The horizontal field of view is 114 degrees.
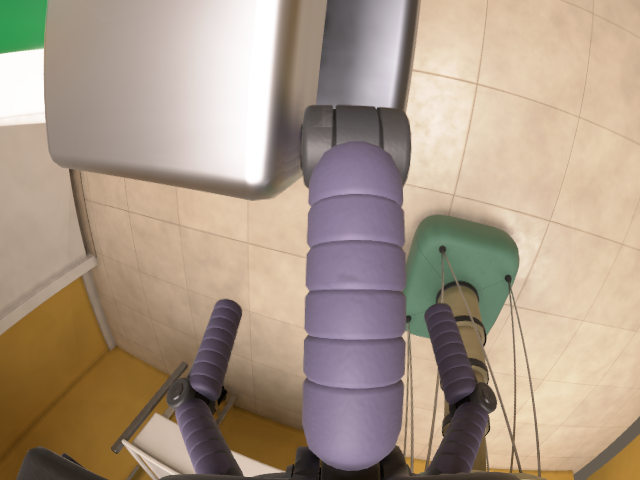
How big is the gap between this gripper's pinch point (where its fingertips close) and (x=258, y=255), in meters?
1.52

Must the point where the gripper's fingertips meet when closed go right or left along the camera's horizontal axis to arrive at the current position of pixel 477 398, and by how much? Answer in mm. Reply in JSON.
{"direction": "right", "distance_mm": 53}

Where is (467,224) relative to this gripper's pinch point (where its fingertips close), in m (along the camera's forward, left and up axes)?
(1.028, -0.568, 0.070)

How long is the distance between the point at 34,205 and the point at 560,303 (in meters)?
3.13

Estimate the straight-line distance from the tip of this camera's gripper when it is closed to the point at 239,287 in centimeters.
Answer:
170.1

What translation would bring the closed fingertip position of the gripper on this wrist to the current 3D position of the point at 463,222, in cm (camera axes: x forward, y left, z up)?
(104.0, -55.6, 7.8)

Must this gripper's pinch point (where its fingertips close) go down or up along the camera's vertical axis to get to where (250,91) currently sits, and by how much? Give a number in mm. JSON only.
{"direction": "up", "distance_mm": 39}

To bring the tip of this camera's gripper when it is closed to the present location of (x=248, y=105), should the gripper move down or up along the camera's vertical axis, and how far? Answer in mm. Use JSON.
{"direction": "up", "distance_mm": 37}

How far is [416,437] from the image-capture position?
1917 millimetres

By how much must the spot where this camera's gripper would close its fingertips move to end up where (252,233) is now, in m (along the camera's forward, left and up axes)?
(1.433, 0.341, 0.041)

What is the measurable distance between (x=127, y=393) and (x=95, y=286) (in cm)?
98.6

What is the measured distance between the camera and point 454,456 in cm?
7.7

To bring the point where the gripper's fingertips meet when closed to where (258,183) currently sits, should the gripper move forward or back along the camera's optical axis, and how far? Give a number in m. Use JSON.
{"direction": "back", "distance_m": 0.062}

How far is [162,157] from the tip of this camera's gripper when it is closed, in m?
0.08

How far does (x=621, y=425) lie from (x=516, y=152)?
2389 millimetres

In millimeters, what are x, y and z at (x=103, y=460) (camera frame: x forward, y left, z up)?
(1625, 1641, -1671)

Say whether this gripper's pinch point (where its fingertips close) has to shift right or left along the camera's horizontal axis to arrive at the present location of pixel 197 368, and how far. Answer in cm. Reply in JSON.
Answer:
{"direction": "left", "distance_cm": 5.5}

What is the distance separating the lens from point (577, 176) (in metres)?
0.99

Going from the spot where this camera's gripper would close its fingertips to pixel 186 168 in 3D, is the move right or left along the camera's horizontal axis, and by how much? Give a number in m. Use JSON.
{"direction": "left", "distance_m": 0.038}

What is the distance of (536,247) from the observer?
116.8cm
